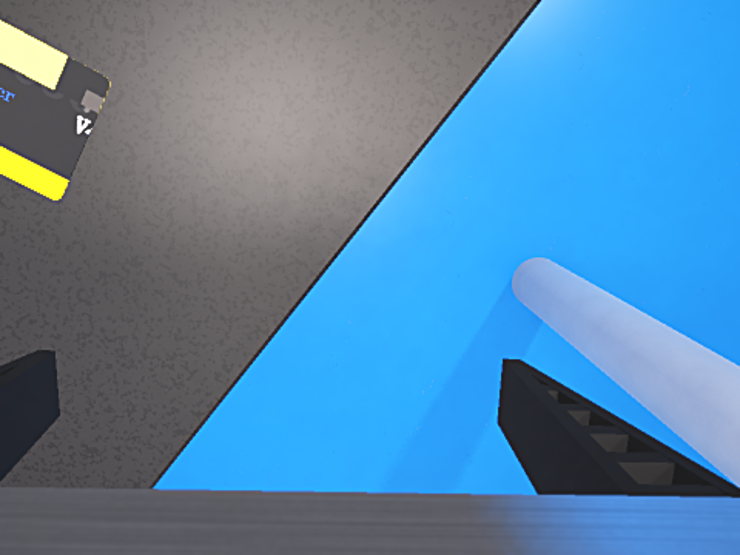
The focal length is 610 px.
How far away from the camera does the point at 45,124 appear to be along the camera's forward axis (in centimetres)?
23.2

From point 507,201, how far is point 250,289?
2.861ft

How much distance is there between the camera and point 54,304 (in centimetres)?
25.0

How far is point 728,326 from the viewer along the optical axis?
1156mm

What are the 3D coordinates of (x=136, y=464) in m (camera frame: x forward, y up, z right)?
(0.270, -0.085, -0.106)

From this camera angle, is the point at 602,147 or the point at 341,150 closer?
the point at 341,150

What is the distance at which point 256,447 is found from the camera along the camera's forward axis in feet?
3.738

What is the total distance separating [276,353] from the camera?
3.604ft

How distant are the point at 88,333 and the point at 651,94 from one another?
1.039 m

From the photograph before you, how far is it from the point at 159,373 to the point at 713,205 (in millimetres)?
1098

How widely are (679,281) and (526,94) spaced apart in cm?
44.0

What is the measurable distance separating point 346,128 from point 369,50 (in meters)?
0.031

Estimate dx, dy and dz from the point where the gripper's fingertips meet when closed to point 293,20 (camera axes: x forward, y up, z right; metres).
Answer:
(0.084, 0.126, -0.007)

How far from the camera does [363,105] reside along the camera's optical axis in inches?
9.52

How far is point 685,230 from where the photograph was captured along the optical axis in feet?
3.629

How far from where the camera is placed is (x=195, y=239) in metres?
0.249

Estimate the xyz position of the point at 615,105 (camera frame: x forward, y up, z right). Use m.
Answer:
(1.044, 0.288, 0.410)

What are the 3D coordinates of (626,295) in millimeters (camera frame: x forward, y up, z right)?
(1126, -32, 461)

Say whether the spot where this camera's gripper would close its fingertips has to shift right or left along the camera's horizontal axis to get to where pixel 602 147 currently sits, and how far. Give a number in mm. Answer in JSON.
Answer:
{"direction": "right", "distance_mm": 415}

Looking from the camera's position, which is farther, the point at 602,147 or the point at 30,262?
the point at 602,147

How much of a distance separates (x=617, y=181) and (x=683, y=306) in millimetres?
268

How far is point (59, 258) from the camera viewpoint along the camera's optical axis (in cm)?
24.6

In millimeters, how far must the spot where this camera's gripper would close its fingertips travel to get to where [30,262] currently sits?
157
